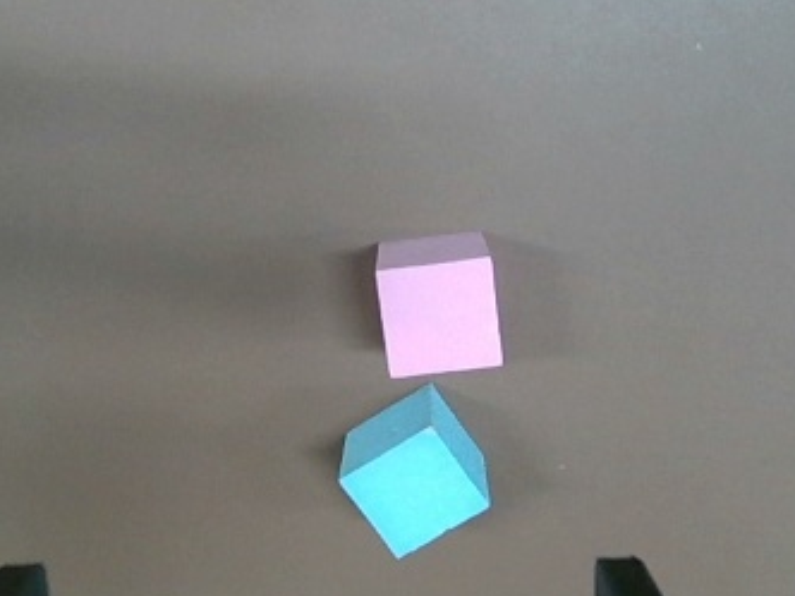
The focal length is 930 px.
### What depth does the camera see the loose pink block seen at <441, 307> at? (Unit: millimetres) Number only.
475

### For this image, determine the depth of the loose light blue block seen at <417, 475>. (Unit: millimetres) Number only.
503

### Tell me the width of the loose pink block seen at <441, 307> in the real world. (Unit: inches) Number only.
2.4

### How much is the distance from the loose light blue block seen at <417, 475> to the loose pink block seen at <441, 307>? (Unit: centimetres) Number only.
9.8

